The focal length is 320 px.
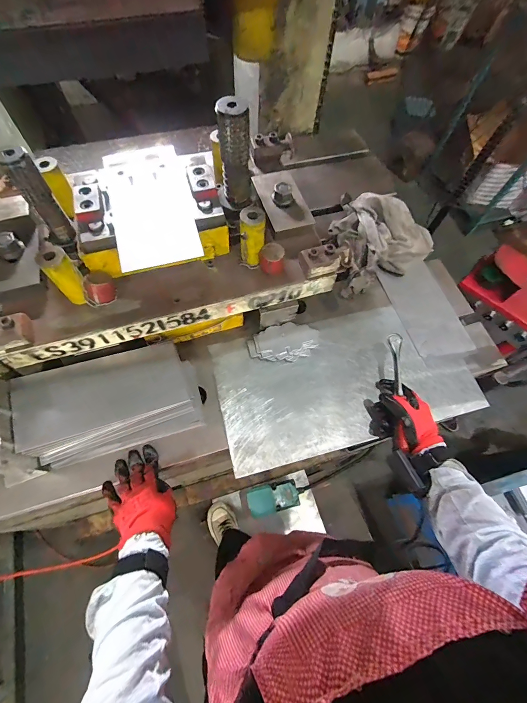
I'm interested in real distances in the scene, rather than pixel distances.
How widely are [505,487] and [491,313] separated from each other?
0.546 m

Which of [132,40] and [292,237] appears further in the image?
[292,237]

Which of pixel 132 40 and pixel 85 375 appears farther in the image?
pixel 85 375

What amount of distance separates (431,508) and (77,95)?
246.8 cm

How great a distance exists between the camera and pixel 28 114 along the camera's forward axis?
148.5cm

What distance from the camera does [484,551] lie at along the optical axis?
380mm

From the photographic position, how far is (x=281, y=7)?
0.703 metres

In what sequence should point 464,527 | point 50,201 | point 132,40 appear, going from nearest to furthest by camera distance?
1. point 132,40
2. point 464,527
3. point 50,201

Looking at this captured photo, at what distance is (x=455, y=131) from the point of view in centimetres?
214.2

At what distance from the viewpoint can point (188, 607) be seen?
1161 millimetres

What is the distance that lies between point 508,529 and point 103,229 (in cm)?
68.3

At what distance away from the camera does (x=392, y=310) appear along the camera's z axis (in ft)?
2.333

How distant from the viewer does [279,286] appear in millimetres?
569

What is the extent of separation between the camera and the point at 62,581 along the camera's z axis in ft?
4.453

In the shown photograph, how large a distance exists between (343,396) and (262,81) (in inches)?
31.73

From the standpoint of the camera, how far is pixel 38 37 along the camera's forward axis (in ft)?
0.960

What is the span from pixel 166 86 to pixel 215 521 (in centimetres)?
203.1

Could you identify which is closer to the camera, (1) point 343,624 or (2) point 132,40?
(1) point 343,624

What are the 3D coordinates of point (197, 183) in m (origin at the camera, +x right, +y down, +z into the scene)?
(-0.109, -0.276, 0.530)

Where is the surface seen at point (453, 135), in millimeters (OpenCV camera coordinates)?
(1265, -1440, 2156)

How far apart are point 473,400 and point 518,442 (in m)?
1.447

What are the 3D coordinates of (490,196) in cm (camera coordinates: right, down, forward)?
(149.0, -101.8, 212.5)

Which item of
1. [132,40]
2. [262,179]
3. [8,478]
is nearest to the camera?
[132,40]
